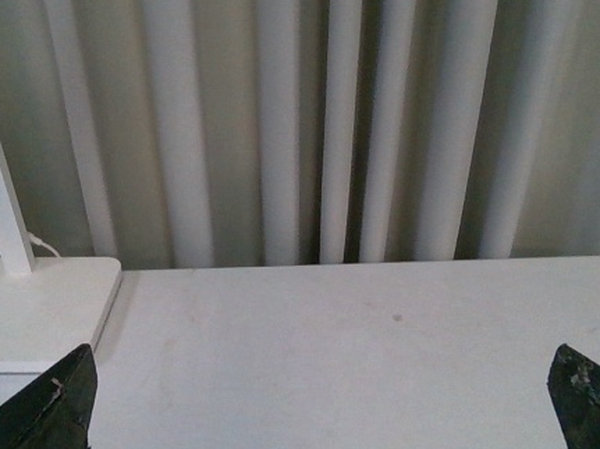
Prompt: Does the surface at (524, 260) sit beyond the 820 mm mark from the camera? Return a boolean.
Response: False

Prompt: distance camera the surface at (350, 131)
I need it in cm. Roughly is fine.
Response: 55 cm

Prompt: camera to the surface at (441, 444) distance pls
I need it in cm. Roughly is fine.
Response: 41 cm

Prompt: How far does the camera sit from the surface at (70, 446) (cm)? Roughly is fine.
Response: 9 cm

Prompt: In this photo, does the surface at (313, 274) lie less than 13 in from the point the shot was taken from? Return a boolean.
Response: False

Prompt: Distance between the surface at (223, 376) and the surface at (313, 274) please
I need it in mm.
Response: 183 mm

